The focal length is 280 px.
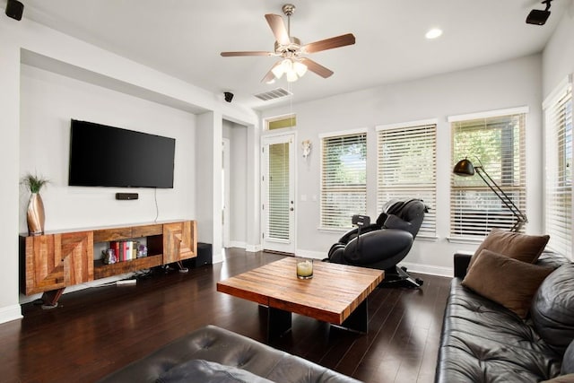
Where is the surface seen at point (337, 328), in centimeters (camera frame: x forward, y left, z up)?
(243, -44, -118)

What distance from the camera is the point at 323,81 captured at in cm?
423

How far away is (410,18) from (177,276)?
419cm

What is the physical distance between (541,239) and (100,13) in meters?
4.17

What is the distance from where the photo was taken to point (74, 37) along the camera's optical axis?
10.0ft

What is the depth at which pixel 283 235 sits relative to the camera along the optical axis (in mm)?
5566

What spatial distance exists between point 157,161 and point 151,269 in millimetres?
1629

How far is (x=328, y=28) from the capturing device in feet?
9.41

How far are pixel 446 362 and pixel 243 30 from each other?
317 cm

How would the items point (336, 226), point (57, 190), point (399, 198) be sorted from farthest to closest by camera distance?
point (336, 226)
point (399, 198)
point (57, 190)

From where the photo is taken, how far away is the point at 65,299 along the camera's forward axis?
315 centimetres

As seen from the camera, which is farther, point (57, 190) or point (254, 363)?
point (57, 190)

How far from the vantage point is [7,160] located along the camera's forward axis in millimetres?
2584

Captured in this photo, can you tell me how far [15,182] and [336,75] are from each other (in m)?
3.88

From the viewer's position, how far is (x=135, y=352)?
6.83 ft

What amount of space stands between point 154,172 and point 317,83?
281 cm

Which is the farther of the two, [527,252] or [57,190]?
[57,190]

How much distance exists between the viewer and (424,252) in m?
4.12

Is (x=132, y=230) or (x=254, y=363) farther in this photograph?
(x=132, y=230)

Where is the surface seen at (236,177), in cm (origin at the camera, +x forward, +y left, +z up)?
(611, 110, 31)

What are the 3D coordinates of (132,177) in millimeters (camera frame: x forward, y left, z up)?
(3953, 2165, 201)

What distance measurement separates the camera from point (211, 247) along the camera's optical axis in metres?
4.71

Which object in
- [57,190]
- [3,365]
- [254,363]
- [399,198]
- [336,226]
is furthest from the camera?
[336,226]
